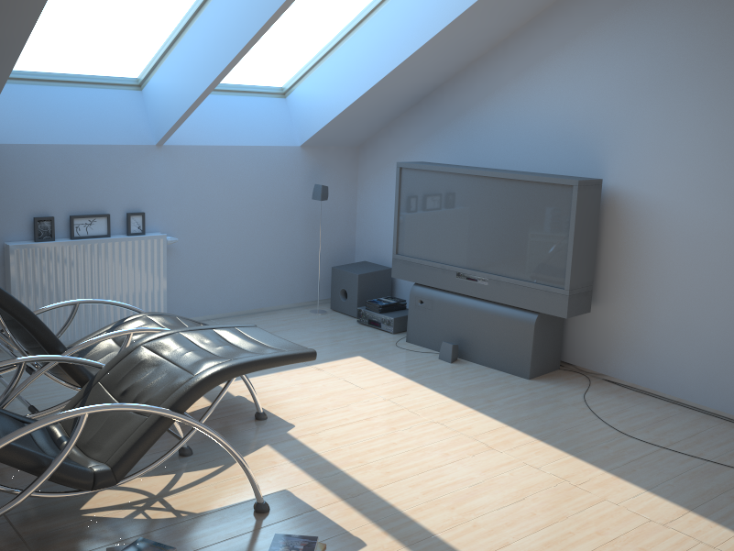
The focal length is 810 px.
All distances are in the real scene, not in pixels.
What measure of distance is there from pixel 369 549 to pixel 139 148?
4.07 meters

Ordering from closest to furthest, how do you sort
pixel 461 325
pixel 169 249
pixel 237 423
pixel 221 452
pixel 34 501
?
1. pixel 34 501
2. pixel 221 452
3. pixel 237 423
4. pixel 461 325
5. pixel 169 249

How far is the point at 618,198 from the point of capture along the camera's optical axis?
5.62m

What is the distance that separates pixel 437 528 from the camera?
3.68 m

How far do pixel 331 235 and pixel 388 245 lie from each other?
1.88ft

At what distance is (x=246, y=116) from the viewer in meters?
7.13

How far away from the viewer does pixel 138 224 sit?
6489 mm

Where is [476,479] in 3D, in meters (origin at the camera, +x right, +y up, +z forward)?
(0.56, -1.05, 4.19)

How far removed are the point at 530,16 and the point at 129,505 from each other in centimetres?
439

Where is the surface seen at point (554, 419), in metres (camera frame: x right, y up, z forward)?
(1.17, -0.90, 5.06)

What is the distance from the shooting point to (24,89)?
19.8 feet

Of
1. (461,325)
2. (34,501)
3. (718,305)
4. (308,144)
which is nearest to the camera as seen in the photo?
(34,501)

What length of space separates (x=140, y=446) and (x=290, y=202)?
14.0 ft

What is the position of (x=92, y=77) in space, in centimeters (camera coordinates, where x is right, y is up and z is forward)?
(-215, 155, 637)

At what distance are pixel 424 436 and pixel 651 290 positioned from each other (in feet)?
6.44

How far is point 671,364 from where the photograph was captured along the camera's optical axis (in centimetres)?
543

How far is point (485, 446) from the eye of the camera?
15.1 ft

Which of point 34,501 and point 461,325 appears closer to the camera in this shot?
point 34,501

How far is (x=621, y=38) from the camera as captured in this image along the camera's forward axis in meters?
5.48

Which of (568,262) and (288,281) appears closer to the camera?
(568,262)

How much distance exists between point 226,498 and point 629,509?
1935mm

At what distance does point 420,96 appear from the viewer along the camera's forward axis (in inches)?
275
